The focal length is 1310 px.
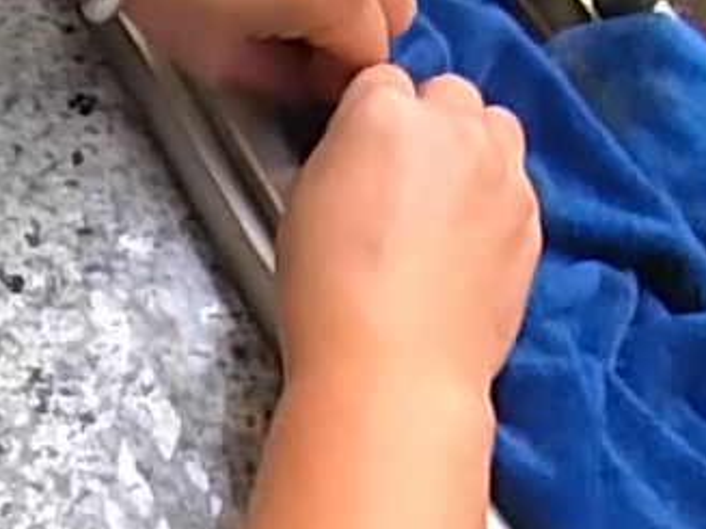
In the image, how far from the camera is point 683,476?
16.95 inches

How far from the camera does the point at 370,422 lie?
307 millimetres

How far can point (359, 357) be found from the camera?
0.320 meters

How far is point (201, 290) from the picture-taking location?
41.7 cm

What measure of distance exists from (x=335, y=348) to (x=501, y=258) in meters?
0.063

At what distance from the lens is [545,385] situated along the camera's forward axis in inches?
15.97

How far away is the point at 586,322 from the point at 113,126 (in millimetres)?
166

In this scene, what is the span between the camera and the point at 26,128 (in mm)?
426

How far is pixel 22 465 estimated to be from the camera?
1.251 feet

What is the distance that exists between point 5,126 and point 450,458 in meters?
0.201

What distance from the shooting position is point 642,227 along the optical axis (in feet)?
1.557

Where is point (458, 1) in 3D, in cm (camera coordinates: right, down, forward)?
(3.6, -9.5, 49.0)

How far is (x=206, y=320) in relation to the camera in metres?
0.412

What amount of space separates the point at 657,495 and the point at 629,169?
0.122 m

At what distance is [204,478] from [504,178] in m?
0.123

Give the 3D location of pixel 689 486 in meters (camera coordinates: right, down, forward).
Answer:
(0.101, 0.068, 0.430)

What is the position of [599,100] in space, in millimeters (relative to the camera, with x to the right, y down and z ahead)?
(85, -59, 493)

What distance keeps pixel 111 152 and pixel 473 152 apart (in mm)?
130
